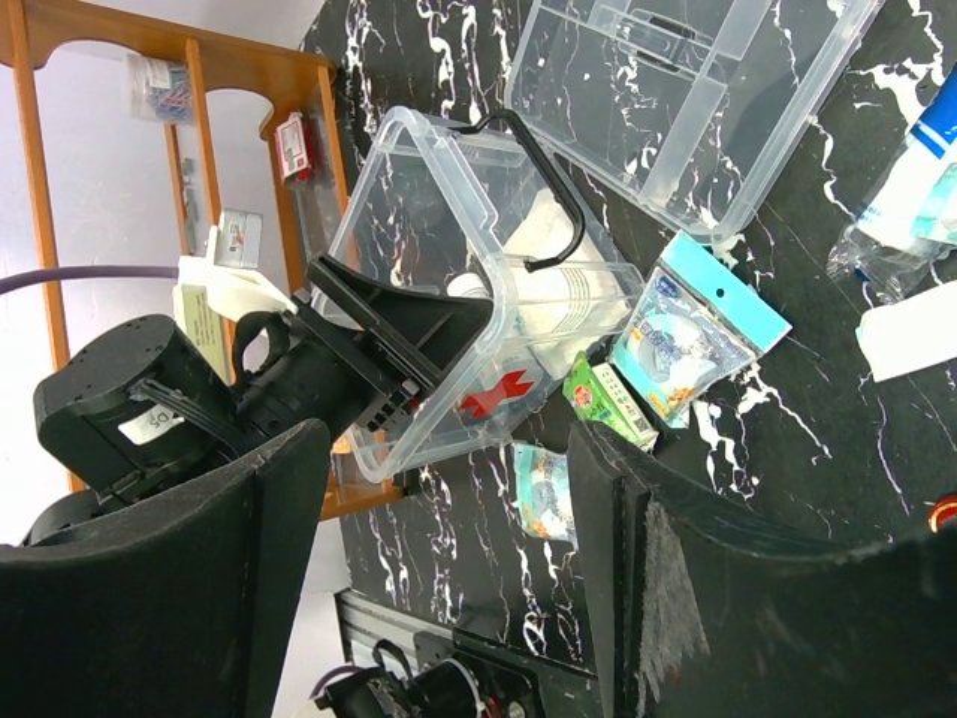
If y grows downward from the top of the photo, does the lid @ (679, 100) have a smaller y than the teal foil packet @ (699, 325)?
yes
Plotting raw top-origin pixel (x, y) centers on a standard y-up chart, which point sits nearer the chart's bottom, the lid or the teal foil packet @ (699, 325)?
the lid
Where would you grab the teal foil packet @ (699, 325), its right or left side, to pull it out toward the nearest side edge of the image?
right
